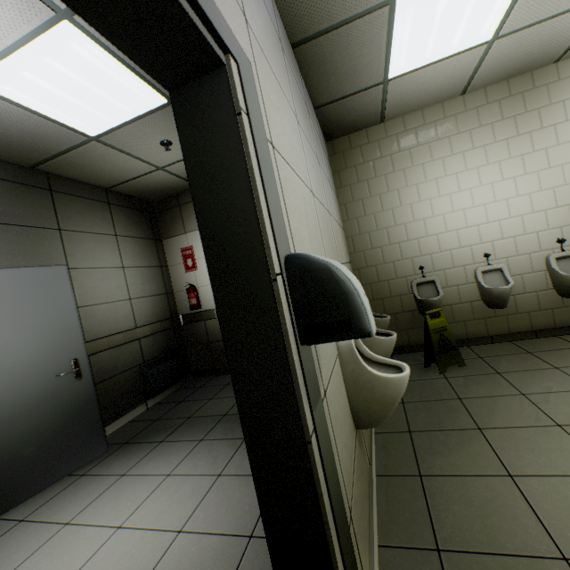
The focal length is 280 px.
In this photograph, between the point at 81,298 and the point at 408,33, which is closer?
the point at 408,33

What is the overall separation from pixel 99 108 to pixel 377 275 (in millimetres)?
3748

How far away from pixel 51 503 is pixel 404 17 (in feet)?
16.2

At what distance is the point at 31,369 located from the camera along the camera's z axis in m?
2.62

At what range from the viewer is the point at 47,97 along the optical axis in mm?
2336

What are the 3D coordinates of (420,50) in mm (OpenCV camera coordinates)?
(1292, -2232, 2711)

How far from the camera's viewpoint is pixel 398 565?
1340mm

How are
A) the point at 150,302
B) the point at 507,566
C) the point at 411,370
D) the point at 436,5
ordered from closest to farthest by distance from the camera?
the point at 507,566
the point at 436,5
the point at 411,370
the point at 150,302

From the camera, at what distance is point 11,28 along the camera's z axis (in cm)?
175

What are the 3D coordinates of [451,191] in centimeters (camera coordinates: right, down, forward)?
(225, -127, 386)

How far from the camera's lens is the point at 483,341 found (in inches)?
153

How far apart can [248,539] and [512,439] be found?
1877 millimetres

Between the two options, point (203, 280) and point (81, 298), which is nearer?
point (81, 298)

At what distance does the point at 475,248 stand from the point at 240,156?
4033 millimetres

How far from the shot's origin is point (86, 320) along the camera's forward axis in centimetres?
358

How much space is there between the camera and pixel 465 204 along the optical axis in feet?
12.5

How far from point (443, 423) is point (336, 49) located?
130 inches

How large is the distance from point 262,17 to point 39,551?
348 cm

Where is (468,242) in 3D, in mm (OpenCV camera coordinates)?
(2483, -571, 3848)

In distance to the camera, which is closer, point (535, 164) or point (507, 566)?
point (507, 566)

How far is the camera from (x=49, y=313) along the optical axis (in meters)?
2.80

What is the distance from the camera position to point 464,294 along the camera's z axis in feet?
12.8

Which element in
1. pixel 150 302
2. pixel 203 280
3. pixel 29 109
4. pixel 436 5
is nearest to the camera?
pixel 436 5
